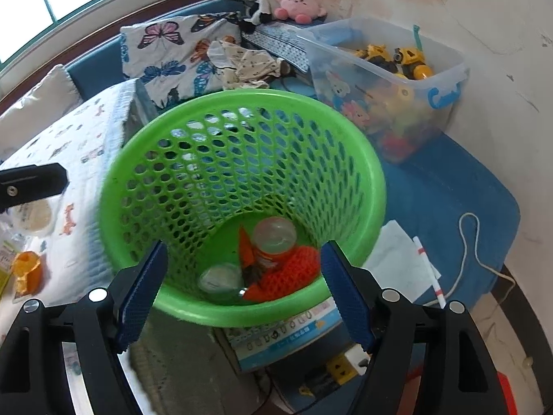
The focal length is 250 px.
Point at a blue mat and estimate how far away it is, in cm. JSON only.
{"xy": [446, 192], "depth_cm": 44.7}
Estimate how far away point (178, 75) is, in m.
1.02
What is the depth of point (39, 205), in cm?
23.8
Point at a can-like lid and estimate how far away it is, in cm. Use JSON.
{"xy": [274, 234], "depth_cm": 31.3}
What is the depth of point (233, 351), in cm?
32.6
